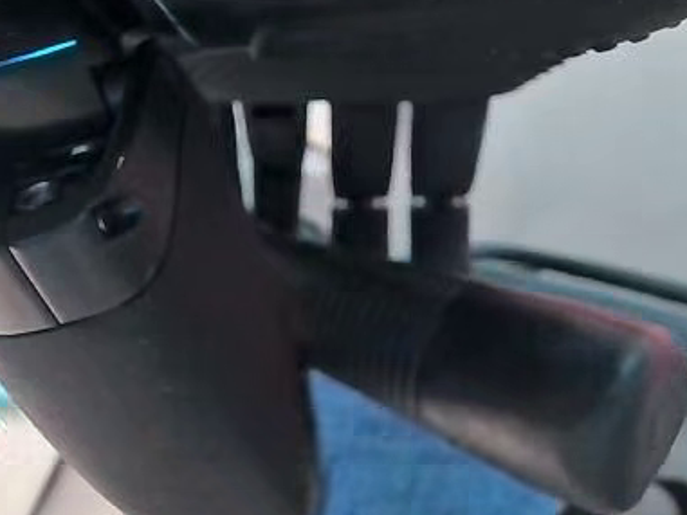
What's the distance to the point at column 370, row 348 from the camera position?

around 4 inches

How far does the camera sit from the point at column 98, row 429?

around 3 inches

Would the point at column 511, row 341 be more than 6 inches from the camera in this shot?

no

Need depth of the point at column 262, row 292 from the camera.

around 3 inches

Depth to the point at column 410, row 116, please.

around 5 inches

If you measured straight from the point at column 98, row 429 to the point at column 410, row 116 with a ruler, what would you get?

around 4 inches

